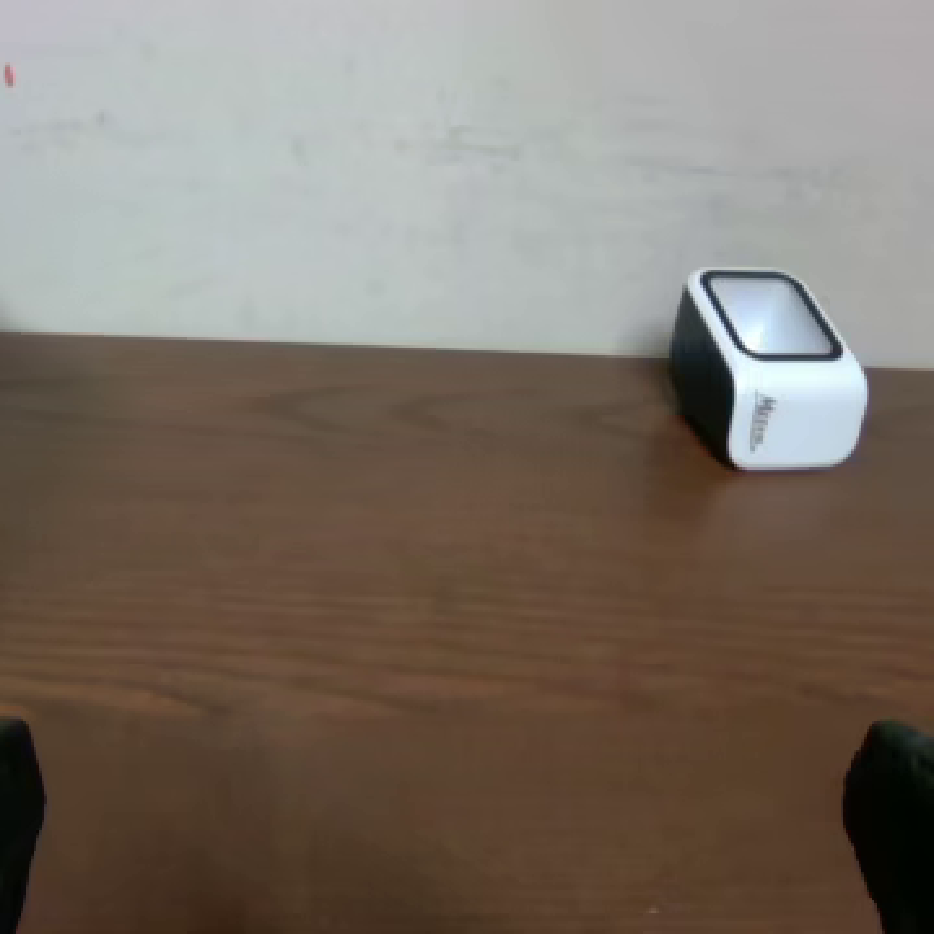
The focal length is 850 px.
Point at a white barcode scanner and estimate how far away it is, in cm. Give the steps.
Pixel: (766, 372)
Endpoints: (673, 369), (860, 369)
Size in pixels = 860 - 673 = 187 px
True size ≈ 11.3 cm
Depth = focal length * true size / size in pixels = 850 * 11.3 / 187 = 51.4 cm
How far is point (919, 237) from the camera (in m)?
0.607
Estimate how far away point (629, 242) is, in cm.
58.7
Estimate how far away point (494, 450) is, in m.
0.495
